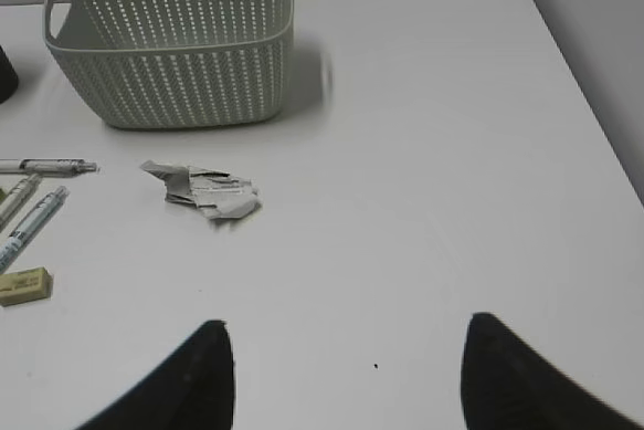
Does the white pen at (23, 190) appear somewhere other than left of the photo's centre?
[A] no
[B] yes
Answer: A
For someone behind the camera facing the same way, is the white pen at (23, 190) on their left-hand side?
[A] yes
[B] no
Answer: A
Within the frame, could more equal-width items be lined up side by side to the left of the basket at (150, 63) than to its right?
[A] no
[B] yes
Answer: A
